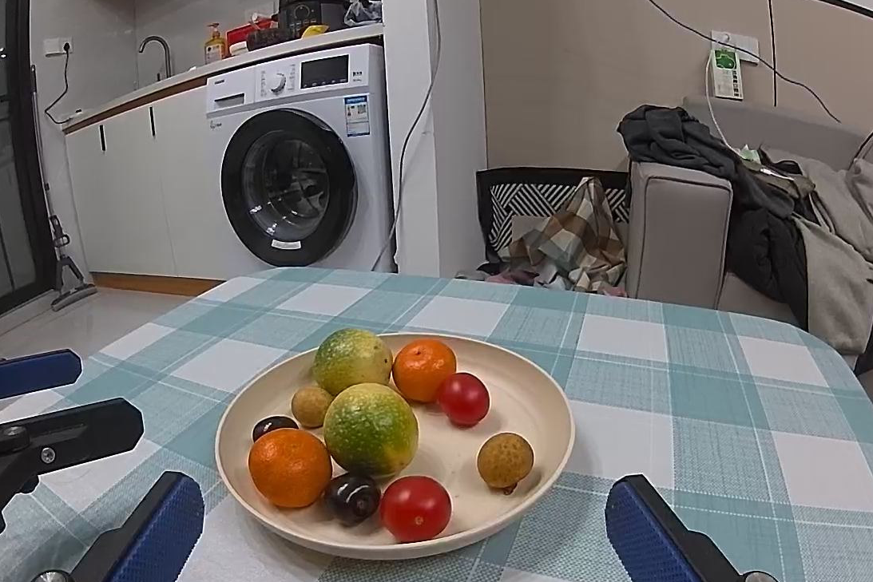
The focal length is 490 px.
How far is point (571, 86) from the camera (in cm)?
139.9
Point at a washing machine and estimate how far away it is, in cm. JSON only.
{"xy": [335, 165], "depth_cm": 122.8}
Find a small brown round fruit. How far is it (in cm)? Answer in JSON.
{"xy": [503, 464], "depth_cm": 22.8}
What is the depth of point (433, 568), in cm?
20.1
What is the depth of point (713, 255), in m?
0.81
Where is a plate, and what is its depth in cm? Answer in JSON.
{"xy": [530, 406], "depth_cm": 29.2}
